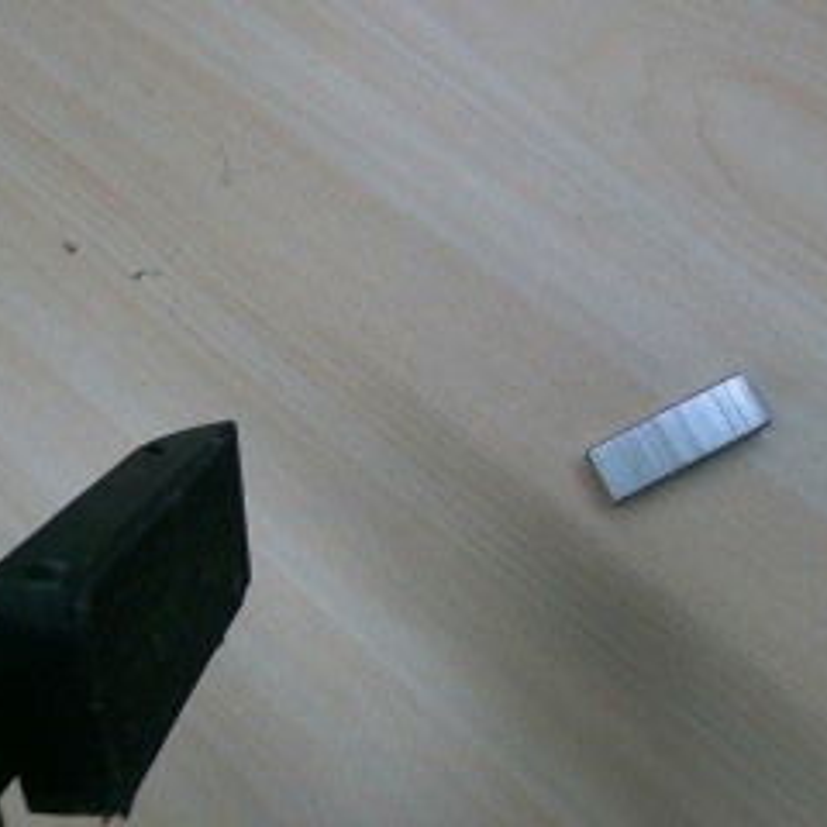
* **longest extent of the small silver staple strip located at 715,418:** 3.6 centimetres.
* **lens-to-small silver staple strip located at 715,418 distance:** 15.3 centimetres.
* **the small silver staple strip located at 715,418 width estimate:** 1.2 centimetres.
